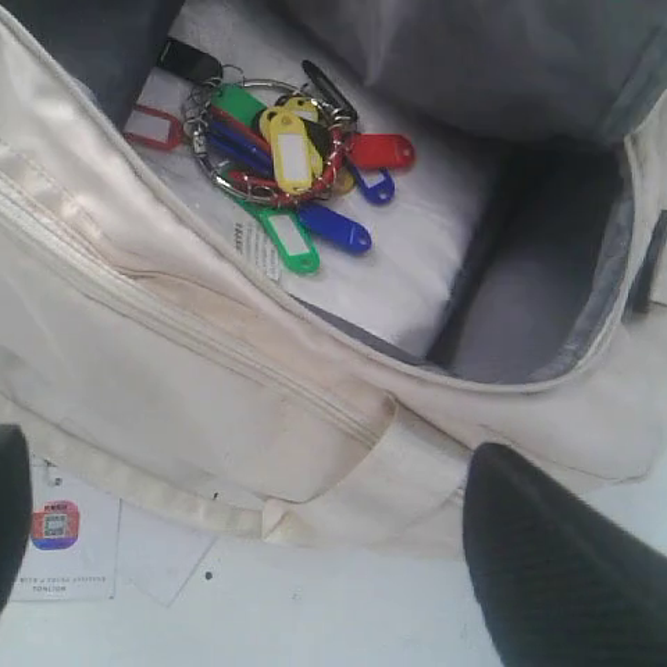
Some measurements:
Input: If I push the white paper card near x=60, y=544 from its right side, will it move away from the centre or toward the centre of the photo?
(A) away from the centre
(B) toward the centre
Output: A
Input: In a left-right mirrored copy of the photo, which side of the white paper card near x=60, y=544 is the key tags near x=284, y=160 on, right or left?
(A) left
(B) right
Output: A
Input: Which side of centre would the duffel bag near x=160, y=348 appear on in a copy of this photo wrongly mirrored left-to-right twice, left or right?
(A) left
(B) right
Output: A
